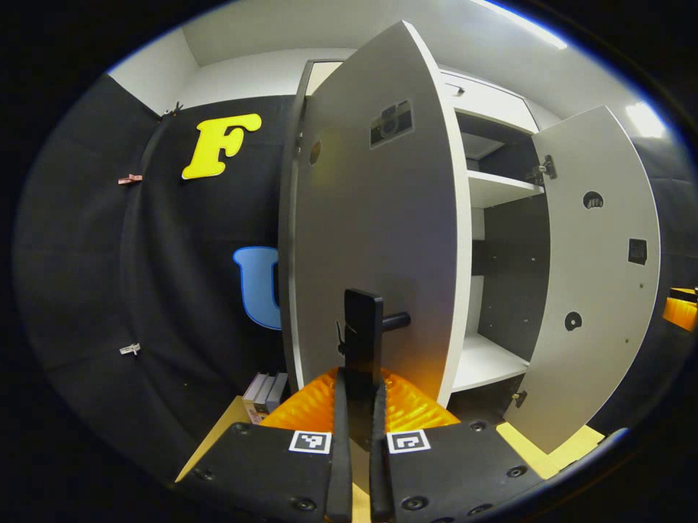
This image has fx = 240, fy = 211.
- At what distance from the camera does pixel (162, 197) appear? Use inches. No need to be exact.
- ~7 in.
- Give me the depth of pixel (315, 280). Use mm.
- ~160 mm.
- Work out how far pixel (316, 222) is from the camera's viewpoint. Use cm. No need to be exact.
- ~16 cm.
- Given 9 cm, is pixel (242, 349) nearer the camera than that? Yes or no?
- No.
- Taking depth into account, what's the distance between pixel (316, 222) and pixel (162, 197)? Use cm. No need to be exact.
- ~20 cm.
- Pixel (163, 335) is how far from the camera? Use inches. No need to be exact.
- ~8 in.
